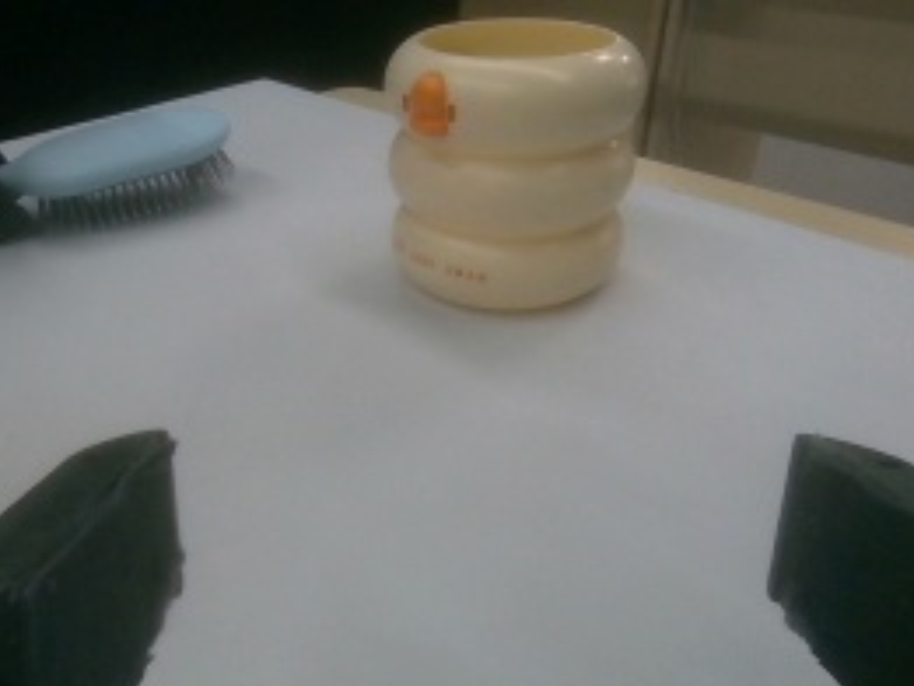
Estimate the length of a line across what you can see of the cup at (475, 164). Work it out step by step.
Physical size: about 9.7 cm
Endpoints: (390, 164), (632, 164)
Size in pixels = 632 - 390 = 242 px
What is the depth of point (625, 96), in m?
0.284
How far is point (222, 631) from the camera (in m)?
0.196
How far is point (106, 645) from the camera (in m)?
0.076
